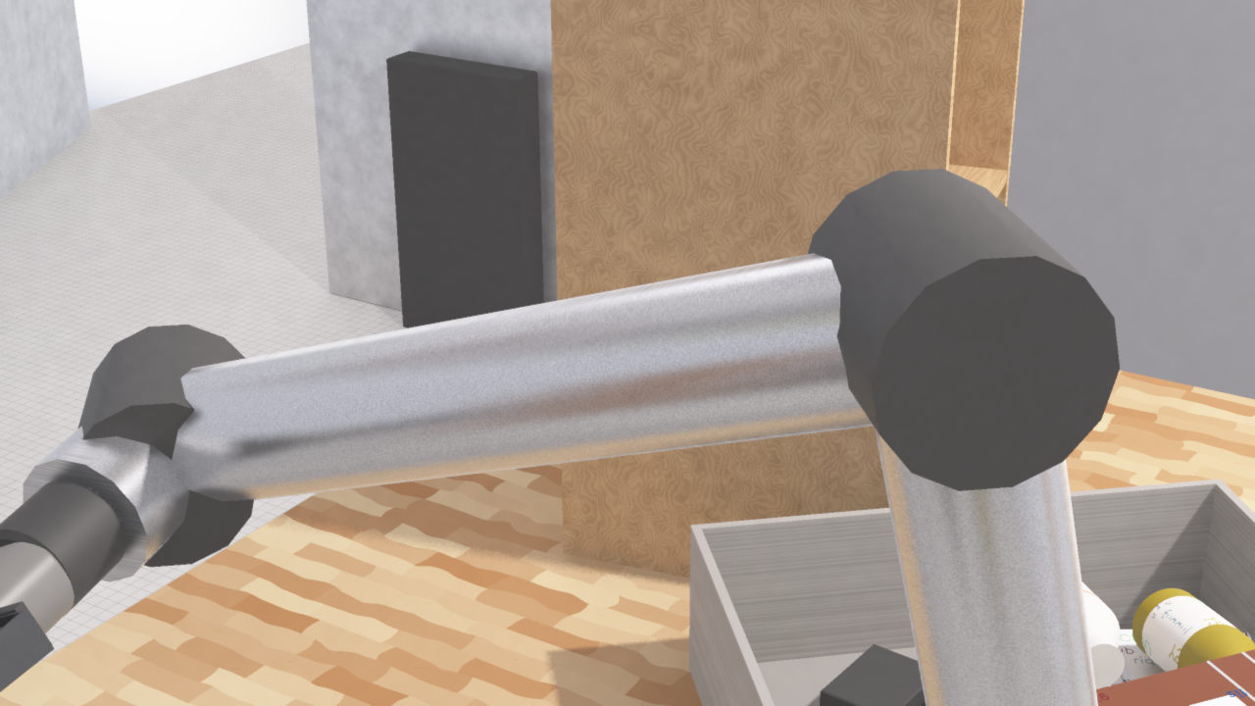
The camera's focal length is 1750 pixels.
Next: depth of the spot at pixel x=1170, y=477 minus depth of the spot at pixel x=885, y=509. Measure in feet.

About 1.0 feet

Compute the depth of the spot at pixel x=1095, y=673 in camera coordinates. Measure in feet.

About 3.6 feet

Guess how far the spot at pixel x=397, y=227 is from the lens. Measure in feet.

About 13.4 feet

Need depth of the bottle at x=1183, y=630 from the camera. Measure in feet.

About 3.6 feet

